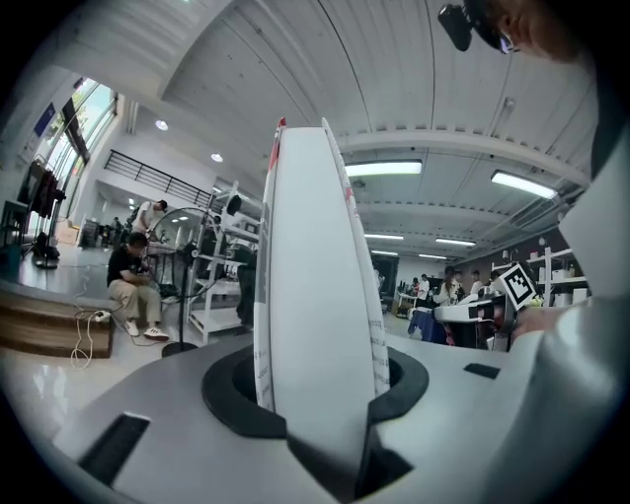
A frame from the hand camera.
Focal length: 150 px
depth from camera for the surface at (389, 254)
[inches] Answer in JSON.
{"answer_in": 208}
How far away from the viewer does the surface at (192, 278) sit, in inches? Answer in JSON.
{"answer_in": 68}
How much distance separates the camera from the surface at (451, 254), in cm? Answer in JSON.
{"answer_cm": 432}
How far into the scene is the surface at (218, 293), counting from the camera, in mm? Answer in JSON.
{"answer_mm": 1570}
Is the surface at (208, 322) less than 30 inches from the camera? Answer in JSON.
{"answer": false}
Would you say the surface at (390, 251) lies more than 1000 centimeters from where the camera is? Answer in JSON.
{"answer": false}
